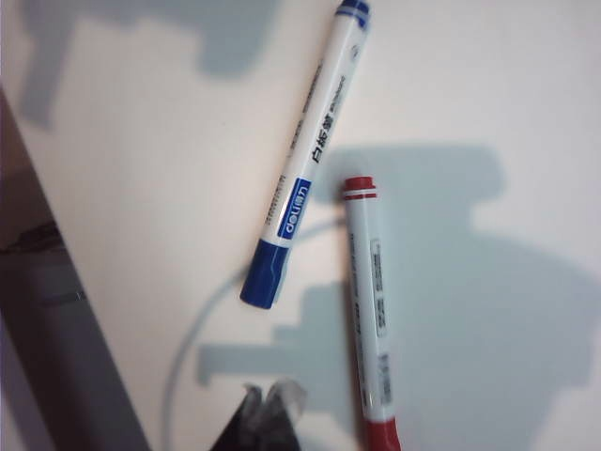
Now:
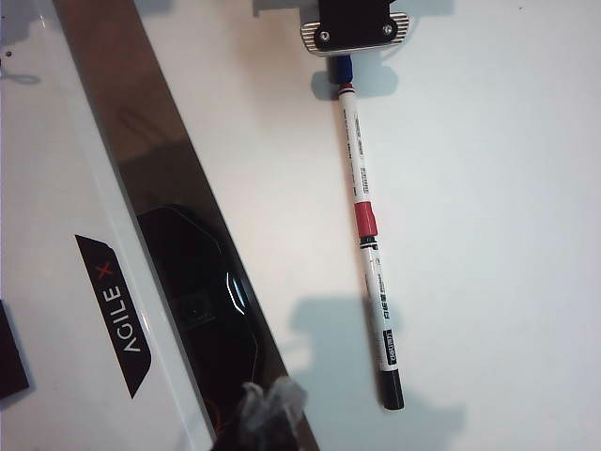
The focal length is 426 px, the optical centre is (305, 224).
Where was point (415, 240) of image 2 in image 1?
out of view
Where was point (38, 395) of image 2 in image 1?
out of view
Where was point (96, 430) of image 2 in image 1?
out of view
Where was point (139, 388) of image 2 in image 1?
out of view
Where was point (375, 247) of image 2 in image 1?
out of view
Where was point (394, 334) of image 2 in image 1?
out of view
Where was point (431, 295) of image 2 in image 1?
out of view
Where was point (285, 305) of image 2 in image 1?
out of view
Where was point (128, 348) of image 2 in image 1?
out of view
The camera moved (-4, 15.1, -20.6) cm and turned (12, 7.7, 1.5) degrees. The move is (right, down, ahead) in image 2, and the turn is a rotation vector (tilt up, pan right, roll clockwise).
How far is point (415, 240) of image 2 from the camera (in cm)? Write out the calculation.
Match in image 1: out of view, so can't triangulate
Estimated depth ~ 39.2 cm
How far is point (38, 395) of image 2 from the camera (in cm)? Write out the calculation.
Match in image 1: out of view, so can't triangulate
Estimated depth ~ 36.4 cm
